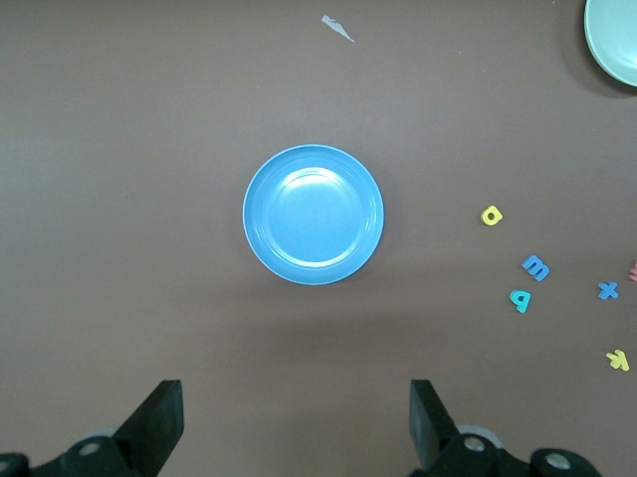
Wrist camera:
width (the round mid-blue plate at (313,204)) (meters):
0.20
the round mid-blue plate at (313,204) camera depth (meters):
0.56
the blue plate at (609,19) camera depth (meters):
0.51
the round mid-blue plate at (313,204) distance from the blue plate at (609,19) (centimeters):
47
